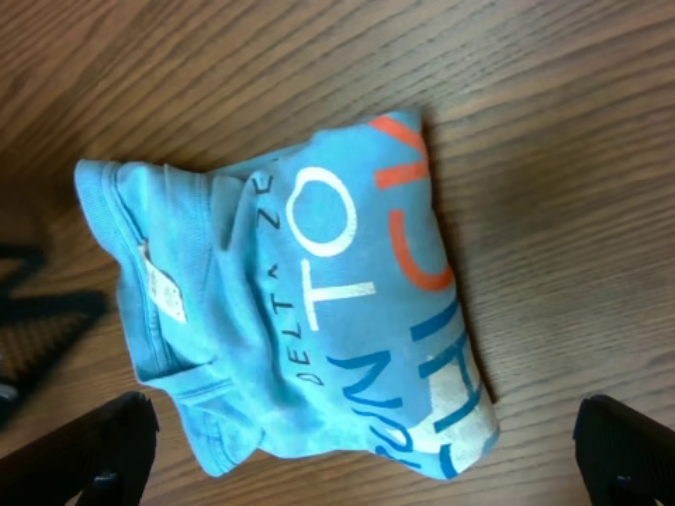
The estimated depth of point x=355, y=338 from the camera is 230 mm.
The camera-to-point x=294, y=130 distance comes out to 250 mm.
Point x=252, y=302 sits 254 mm from the camera.
